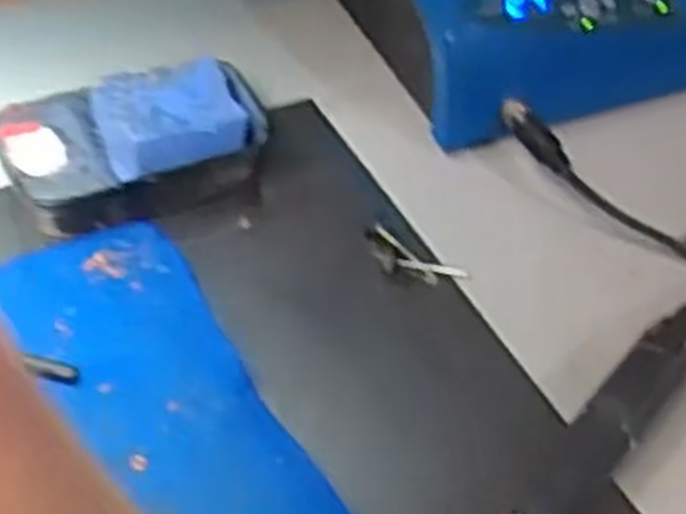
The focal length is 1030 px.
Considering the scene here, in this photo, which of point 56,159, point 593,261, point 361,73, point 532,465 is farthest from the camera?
point 361,73

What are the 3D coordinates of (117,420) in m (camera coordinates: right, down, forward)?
(-0.094, 0.068, 0.419)

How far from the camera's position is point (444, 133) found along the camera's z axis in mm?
556

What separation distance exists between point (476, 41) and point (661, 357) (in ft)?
0.613

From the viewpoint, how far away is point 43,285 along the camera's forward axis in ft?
1.515

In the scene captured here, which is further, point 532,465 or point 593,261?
point 593,261

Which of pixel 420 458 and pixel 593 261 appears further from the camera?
pixel 593 261

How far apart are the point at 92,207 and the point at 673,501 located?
0.286m

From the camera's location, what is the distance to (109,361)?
439mm

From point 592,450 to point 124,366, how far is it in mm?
198

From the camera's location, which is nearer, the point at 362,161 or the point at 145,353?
the point at 145,353

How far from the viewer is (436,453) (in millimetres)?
436

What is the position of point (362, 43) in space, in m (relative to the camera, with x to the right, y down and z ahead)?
(0.010, -0.123, 0.616)

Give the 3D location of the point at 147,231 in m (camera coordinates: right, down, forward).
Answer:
(-0.095, -0.012, 0.494)

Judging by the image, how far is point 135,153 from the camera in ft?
1.589

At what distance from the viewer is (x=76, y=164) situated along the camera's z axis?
482mm

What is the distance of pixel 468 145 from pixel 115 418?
0.818ft

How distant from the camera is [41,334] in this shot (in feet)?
1.449

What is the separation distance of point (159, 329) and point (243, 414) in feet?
0.195

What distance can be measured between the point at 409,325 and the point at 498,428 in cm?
6.7

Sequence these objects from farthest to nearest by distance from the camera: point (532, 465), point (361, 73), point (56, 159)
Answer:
point (361, 73) > point (56, 159) > point (532, 465)

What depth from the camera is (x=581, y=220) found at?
0.544 metres

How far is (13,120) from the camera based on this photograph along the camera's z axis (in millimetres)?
495
